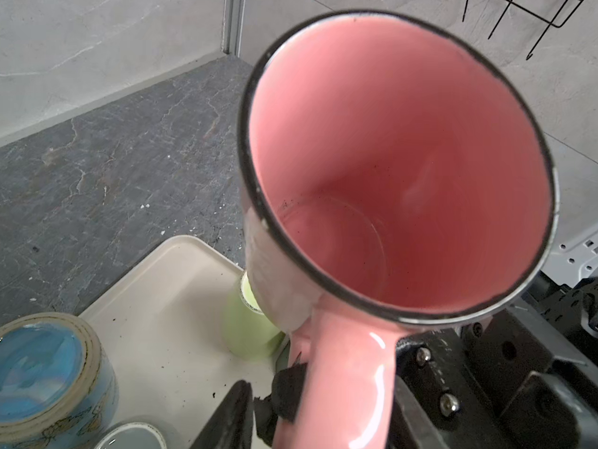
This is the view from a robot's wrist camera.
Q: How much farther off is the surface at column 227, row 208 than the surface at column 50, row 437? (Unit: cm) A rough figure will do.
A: Approx. 28 cm
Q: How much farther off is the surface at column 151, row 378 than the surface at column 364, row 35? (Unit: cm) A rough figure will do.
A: Approx. 27 cm
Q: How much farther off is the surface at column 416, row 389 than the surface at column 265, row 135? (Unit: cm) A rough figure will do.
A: Approx. 4 cm
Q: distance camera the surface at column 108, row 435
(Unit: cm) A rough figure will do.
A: Approx. 24 cm
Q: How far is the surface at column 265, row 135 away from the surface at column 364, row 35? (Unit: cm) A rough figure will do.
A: Approx. 4 cm
